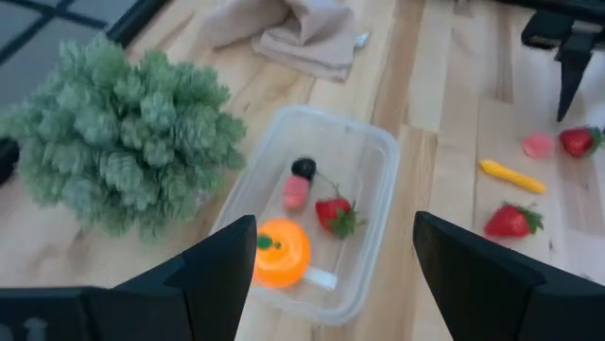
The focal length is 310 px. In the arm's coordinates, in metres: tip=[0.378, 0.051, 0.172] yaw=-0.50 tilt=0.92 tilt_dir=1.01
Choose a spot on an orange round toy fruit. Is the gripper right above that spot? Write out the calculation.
Orange round toy fruit: pixel (281, 253)
Where the gripper would land: (302, 307)
Offset right in the picture ≈ -0.019 m
Offset up in the picture ≈ 0.032 m
Picture right, in the arm's axes = (cos(yaw), sin(yaw)) = (cos(-0.50), sin(-0.50)) = (0.878, -0.479)
Picture up, in the arm's axes = (-sin(yaw), cos(yaw)) = (0.479, 0.878)
Move = offset right · picture right + offset up · picture up = -0.019 · (0.878, -0.479) + 0.032 · (0.479, 0.878) = (-0.001, 0.037) m
Target = tip + move = (0.378, 0.051) + (-0.001, 0.037) = (0.377, 0.088) m
Length of the move = √((-0.001)² + 0.037²) = 0.037 m
Lined up (within 0.02 m)? 0.037 ≥ 0.02, so no
